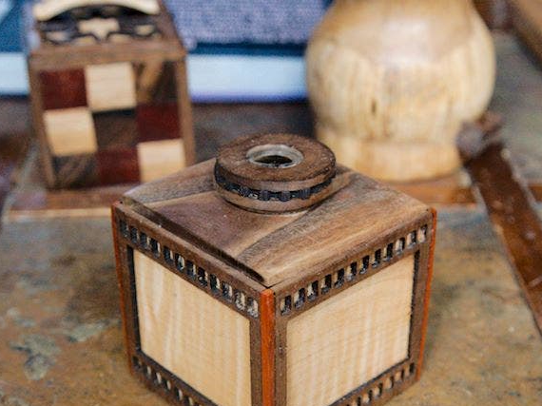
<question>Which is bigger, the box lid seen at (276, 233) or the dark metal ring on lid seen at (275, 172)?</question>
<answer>the box lid</answer>
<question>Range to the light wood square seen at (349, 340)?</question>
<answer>about 26.2 in</answer>
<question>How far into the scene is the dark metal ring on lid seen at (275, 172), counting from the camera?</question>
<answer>about 25.4 in</answer>
